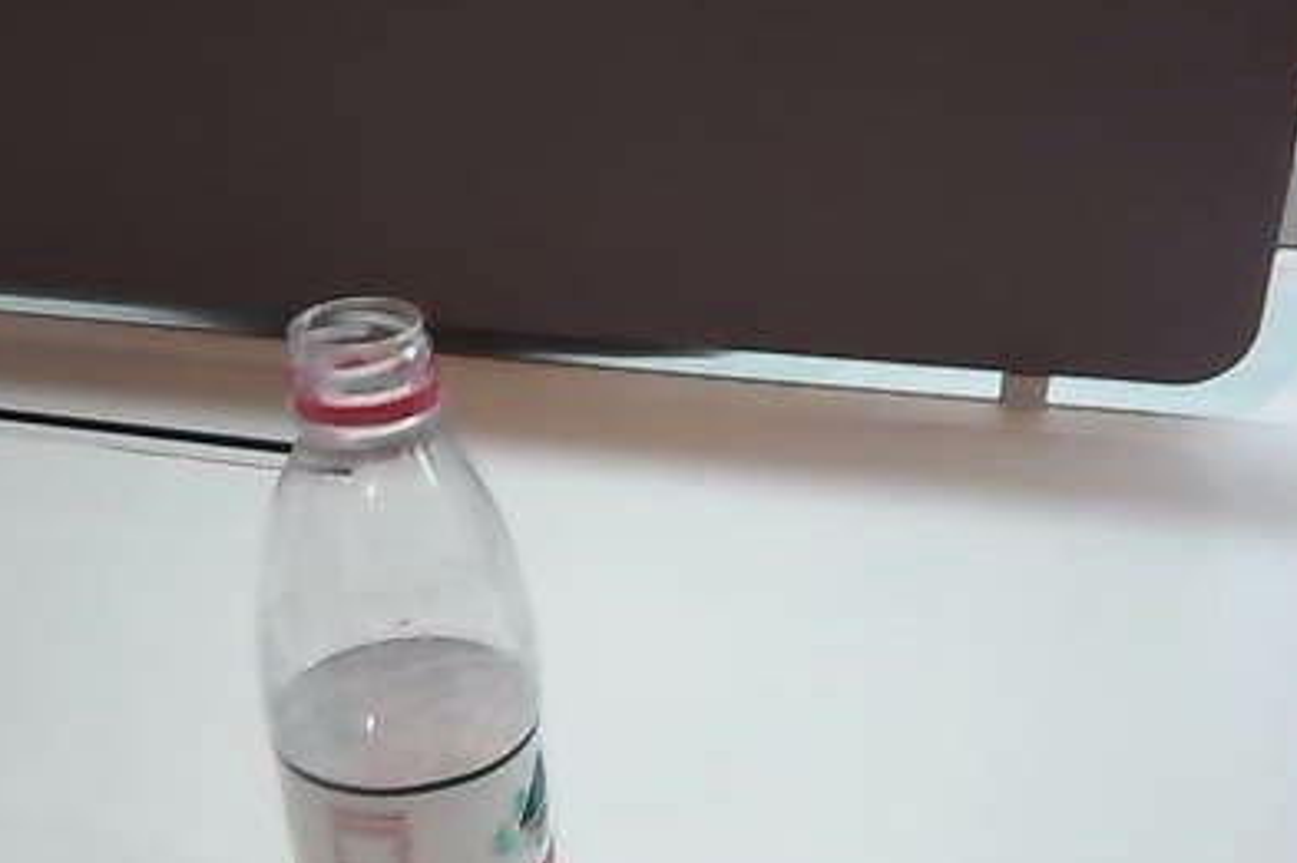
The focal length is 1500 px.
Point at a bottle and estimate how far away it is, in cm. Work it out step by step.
Location: (395, 619)
Opposite edges: (271, 736), (538, 711)
Apparent span = √((538 − 271)² + (736 − 711)²) = 268 px
True span ≈ 6.1 cm
Distance = focal length × true span ÷ apparent span = 1500 × 6.1 ÷ 268 = 34.1 cm
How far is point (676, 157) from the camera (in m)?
0.742
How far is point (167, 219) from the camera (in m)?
0.862
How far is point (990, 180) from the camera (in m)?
0.702
